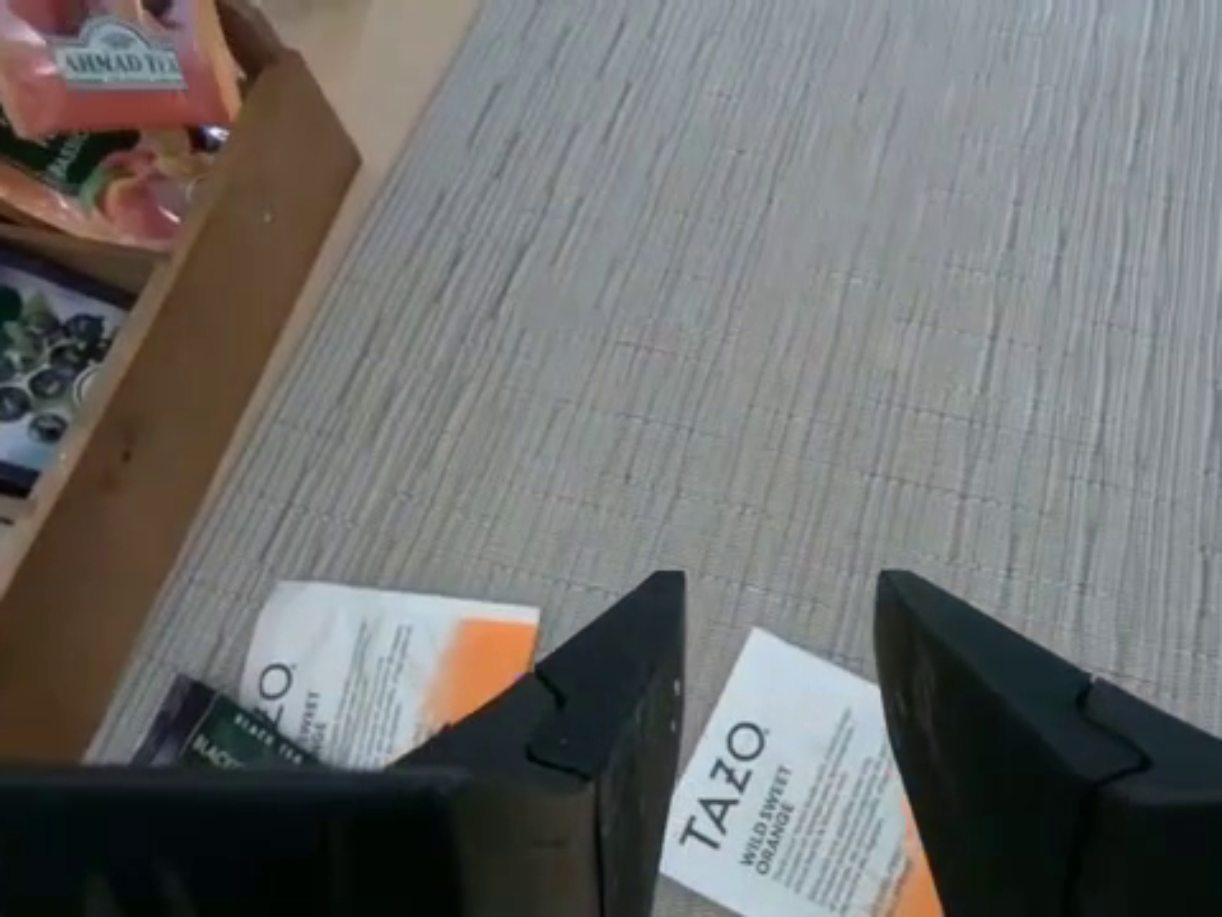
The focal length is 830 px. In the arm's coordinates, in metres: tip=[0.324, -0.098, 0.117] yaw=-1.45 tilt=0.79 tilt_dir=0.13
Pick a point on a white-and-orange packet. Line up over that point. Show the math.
White-and-orange packet: at (780, 803)
Spot straight below the gripper: (729, 737)
Error right in the image ≈ 0.012 m
Error up in the image ≈ -0.017 m
Image right, in the arm's axes = (cos(yaw), sin(yaw)) = (cos(-1.45), sin(-1.45)) = (0.121, -0.993)
Image up, in the arm's axes = (-sin(yaw), cos(yaw)) = (0.993, 0.121)
Move = error right × image right + error up × image up = 0.012 × (0.121, -0.993) + (-0.017) × (0.993, 0.121) = (-0.015, -0.014) m
Target = tip + move = (0.324, -0.098) + (-0.015, -0.014) = (0.309, -0.112) m
Length of the move = √((-0.015)² + (-0.014)²) = 0.021 m
Lined up to begin with (within 0.02 m)? 0.021 ≥ 0.02, so no
